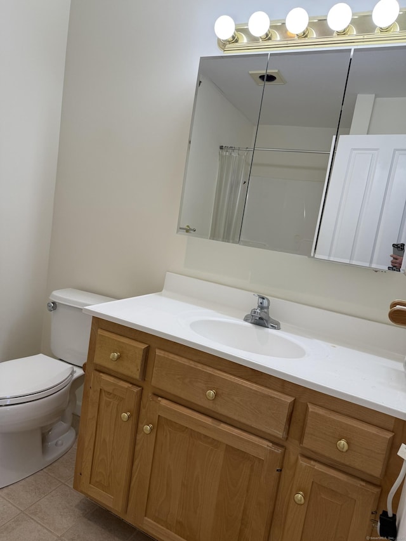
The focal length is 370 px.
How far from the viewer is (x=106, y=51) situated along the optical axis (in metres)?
1.87

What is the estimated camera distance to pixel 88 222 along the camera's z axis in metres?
2.00

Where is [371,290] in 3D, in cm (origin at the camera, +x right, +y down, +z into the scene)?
(64, 8, 141)

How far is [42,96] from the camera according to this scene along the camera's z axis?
1922mm

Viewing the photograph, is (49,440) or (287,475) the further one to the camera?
(49,440)

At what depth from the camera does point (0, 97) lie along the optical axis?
1.74 m

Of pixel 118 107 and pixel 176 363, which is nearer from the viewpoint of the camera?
pixel 176 363

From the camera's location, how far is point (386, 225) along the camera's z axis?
130 centimetres

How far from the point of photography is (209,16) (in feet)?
5.32

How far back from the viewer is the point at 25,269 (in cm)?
204

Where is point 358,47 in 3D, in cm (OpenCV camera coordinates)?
(56, -81, 133)

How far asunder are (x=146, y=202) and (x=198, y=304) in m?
0.59

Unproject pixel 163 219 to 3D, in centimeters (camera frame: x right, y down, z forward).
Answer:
(-19, -25, 180)

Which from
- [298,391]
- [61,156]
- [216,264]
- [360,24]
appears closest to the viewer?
[298,391]

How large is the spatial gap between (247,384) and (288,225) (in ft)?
2.21

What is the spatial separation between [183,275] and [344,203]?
2.54 ft

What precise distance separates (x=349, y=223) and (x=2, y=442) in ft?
5.47

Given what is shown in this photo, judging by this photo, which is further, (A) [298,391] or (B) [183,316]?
(B) [183,316]

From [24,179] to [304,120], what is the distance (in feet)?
4.66

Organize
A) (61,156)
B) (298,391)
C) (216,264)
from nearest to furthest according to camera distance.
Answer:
(298,391) → (216,264) → (61,156)

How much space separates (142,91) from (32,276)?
1.16m

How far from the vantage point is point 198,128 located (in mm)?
1624

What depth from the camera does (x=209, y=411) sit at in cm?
114
